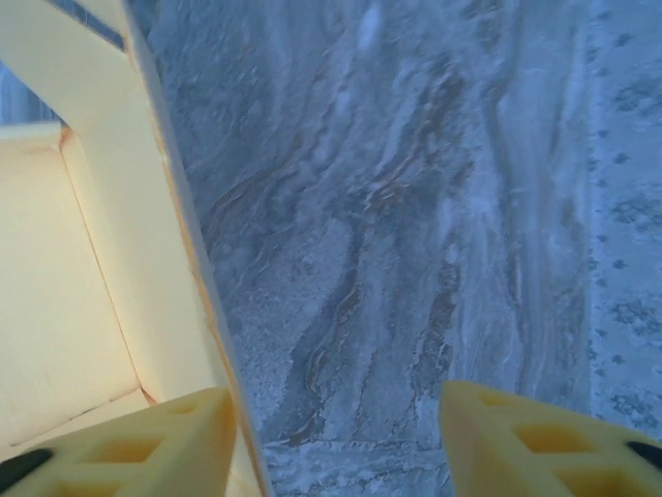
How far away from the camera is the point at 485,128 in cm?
34.5

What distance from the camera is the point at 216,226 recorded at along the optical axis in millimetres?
248

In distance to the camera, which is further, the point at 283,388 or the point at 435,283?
the point at 435,283

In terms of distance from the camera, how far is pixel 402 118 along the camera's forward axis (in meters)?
0.30

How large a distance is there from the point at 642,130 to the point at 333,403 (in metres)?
0.40

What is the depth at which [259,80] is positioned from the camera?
0.817 ft

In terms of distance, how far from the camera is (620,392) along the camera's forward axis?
476mm

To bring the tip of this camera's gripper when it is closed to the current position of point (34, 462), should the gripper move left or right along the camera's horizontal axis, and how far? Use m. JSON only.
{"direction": "left", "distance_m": 0.047}

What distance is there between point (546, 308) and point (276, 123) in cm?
33.4

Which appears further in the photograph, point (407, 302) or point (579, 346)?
point (579, 346)

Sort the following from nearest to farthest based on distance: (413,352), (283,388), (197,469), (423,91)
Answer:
(197,469) → (283,388) → (423,91) → (413,352)

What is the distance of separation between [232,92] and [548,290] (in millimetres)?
359

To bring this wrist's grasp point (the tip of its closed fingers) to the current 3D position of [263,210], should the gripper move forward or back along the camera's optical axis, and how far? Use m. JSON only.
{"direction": "forward", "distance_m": 0.167}

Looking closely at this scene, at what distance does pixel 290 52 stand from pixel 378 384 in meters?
0.25

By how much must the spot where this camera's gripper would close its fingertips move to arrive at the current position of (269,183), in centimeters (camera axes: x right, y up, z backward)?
(-4.2, 7.7, -16.7)

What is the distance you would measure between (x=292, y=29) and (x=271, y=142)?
0.07 meters

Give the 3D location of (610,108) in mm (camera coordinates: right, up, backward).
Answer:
(292, 148, -419)

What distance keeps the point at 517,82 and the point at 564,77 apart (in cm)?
6.9

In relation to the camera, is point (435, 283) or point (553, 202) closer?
point (435, 283)

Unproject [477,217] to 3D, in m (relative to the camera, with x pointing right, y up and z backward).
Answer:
(0.127, 0.027, -0.353)

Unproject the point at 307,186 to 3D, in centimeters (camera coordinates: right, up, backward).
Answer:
(-1.7, 4.2, -27.3)

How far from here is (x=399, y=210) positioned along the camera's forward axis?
31.2 centimetres

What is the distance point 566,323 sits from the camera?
437mm

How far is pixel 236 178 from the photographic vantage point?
0.819 feet

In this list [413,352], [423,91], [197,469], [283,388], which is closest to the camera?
[197,469]

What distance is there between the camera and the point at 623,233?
434mm

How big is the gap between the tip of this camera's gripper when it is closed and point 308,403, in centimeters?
21.6
